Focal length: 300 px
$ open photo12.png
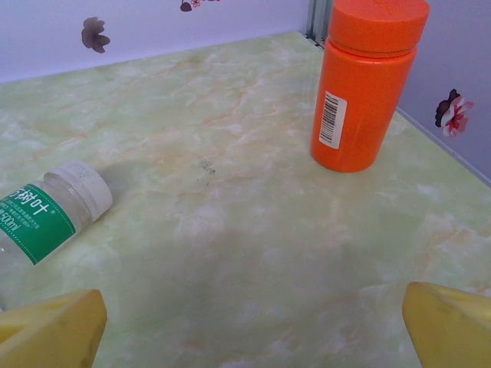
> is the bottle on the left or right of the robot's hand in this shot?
right
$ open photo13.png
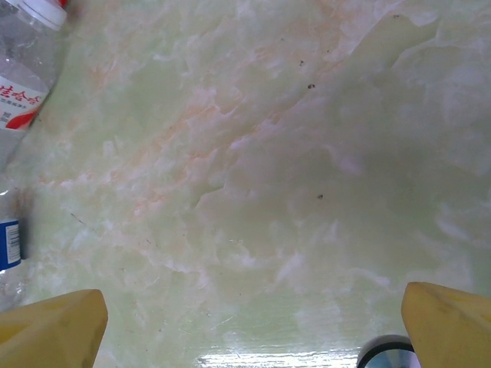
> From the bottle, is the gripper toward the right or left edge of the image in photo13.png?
right
